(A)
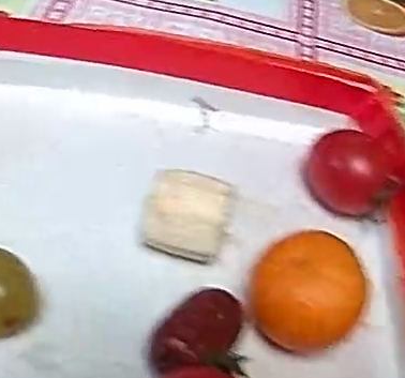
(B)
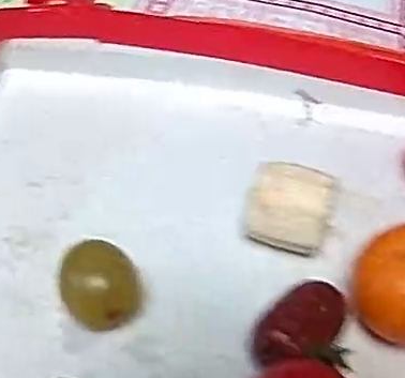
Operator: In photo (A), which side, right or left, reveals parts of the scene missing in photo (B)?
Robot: Right.
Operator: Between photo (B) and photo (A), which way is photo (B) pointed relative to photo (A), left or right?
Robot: Left.
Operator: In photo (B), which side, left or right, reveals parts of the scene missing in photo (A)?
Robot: Left.
